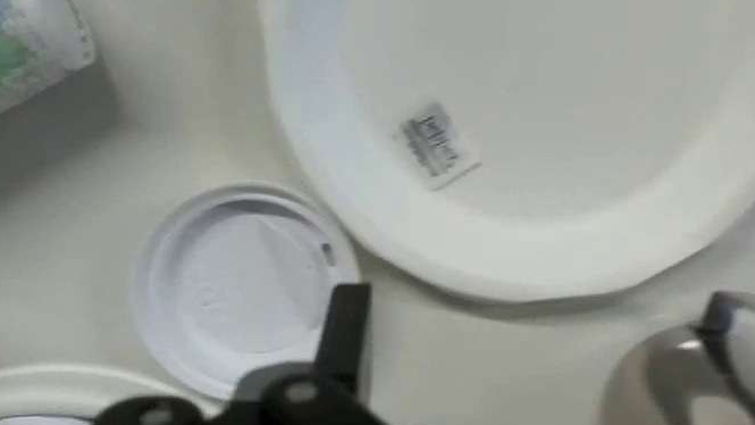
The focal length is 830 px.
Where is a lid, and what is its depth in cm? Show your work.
Location: (245, 260)
Endpoints: (183, 380), (292, 194)
Span in pixels = sqrt((292 - 183)^2 + (380 - 194)^2) = 216 px
Real span: about 9.4 cm
Depth = focal length * real span / span in pixels = 830 * 9.4 / 216 = 36.1 cm
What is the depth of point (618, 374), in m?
0.369
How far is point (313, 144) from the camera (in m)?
0.338
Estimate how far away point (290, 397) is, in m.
0.116
